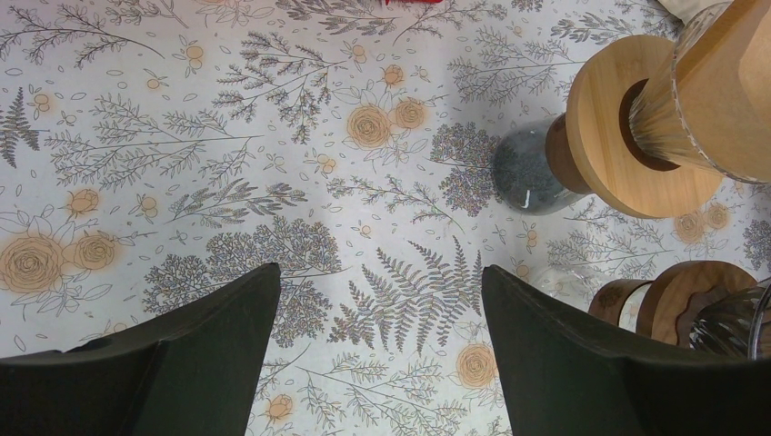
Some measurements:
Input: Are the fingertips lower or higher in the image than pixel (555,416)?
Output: In the image, the fingertips appear higher than pixel (555,416).
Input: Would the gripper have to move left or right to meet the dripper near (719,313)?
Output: That's right.
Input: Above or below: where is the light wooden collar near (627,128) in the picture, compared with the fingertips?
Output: The light wooden collar near (627,128) appears above the fingertips in the picture.
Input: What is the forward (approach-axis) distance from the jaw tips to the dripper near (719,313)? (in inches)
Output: 0.8 inches in the pointing direction.
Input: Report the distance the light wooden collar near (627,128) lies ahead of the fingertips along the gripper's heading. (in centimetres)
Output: Something like 11.8 centimetres.
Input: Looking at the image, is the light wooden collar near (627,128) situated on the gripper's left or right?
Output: Right.
